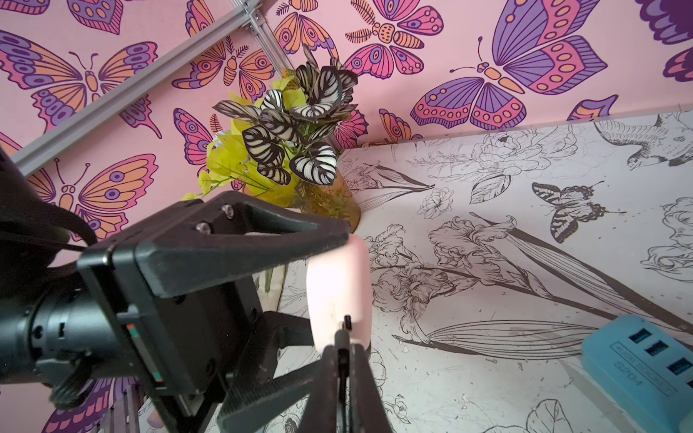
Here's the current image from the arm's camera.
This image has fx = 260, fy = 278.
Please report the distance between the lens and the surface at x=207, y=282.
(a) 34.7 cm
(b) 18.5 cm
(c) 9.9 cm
(c) 9.9 cm
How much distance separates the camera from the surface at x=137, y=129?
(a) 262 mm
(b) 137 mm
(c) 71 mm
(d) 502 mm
(d) 502 mm
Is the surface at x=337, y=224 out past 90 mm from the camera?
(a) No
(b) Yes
(b) Yes
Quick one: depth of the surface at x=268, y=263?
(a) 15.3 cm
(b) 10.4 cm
(b) 10.4 cm
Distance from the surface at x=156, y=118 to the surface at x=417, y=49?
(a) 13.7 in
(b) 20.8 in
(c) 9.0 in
(b) 20.8 in
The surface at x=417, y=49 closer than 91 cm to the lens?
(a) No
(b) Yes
(b) Yes
